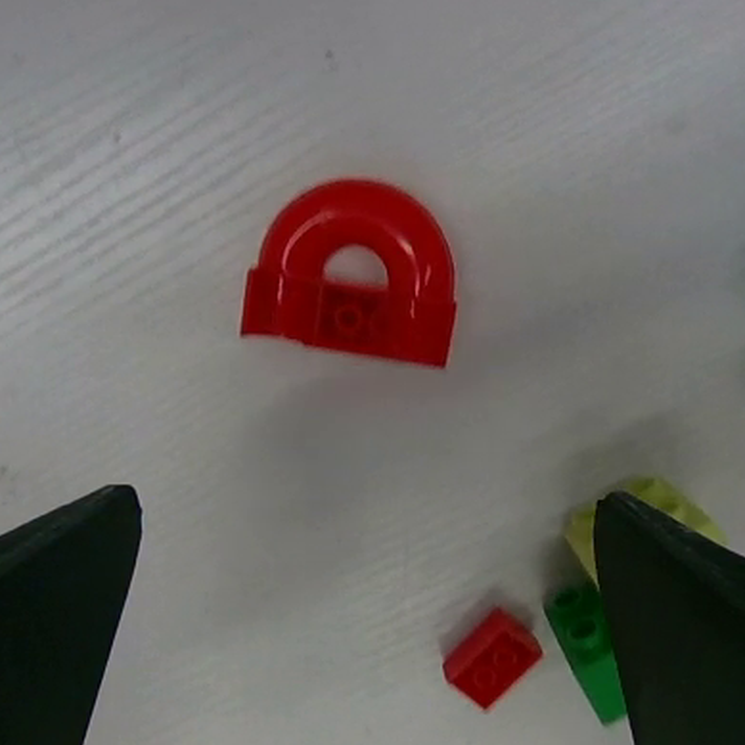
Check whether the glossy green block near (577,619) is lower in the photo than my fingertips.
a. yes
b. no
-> a
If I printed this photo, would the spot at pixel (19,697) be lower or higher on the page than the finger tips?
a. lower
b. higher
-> a
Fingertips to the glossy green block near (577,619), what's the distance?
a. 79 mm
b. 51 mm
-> a
